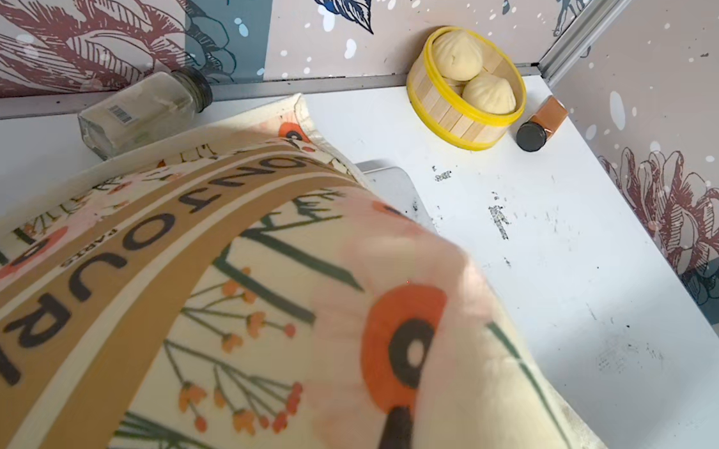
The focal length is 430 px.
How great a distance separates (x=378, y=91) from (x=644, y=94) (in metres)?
0.473

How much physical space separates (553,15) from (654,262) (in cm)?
41.6

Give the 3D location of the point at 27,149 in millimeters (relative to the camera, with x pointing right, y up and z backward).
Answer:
(-272, 61, -392)

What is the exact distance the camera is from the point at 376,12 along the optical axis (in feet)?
1.725

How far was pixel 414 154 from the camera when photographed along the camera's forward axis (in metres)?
0.543

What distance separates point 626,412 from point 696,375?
160 millimetres

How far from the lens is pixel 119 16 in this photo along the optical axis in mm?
408

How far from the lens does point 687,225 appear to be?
663 millimetres

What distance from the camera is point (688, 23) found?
0.583 m

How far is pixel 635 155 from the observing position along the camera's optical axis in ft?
2.324

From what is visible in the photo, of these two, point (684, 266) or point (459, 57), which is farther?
point (684, 266)

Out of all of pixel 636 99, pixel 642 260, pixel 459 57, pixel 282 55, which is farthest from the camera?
pixel 636 99

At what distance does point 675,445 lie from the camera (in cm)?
48.5

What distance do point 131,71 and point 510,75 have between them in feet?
1.556

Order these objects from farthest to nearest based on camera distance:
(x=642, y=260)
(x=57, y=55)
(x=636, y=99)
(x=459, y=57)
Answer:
(x=636, y=99)
(x=642, y=260)
(x=459, y=57)
(x=57, y=55)

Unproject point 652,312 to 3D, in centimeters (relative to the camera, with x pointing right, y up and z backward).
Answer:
(41.4, -11.6, -57.1)

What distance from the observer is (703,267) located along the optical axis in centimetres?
65.9

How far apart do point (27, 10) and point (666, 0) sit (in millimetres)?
808

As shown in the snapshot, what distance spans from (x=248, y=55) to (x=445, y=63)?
9.85 inches

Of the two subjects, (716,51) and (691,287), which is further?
(691,287)

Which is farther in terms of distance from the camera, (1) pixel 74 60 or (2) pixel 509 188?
(2) pixel 509 188

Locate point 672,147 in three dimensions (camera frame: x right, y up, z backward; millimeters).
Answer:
(523, 119, -649)

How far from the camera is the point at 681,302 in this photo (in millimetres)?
603
